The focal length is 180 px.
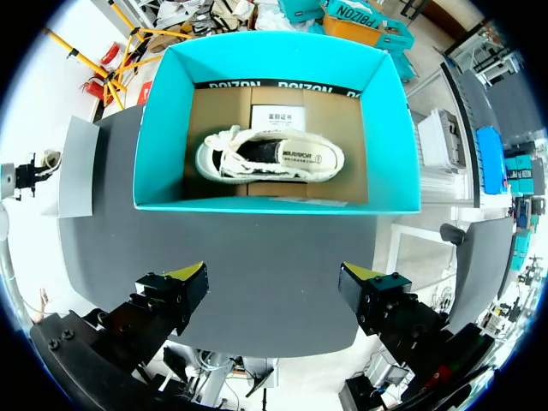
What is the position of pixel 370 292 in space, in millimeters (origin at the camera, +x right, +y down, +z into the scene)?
(48, 45, 74)

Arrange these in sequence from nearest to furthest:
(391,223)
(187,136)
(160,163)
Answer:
1. (160,163)
2. (187,136)
3. (391,223)

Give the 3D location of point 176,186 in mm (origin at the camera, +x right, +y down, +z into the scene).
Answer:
(-190, -33, 312)

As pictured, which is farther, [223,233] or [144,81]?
[144,81]

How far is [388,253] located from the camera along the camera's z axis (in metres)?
1.060

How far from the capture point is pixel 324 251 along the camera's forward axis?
35.1cm

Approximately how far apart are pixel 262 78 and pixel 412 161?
31.9 cm

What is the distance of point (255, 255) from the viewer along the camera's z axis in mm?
349

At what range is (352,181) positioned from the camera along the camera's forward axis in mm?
344

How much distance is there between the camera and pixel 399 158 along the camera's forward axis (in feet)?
0.772

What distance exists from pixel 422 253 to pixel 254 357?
1.453 meters

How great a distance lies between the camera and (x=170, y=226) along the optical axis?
0.346 metres

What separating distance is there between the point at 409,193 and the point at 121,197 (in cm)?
61.5

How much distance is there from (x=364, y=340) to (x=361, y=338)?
0.066m

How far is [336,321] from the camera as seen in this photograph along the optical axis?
356 millimetres

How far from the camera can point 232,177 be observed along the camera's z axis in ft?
0.972

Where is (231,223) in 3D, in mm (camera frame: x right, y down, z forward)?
(-86, 39, 348)

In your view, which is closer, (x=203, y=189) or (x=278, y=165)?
(x=278, y=165)

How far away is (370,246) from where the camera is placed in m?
0.353

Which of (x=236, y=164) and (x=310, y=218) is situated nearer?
(x=236, y=164)

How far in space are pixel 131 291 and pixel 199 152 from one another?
44.4 centimetres

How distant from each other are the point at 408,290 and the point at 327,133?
13.36 inches

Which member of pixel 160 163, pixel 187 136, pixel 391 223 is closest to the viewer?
pixel 160 163
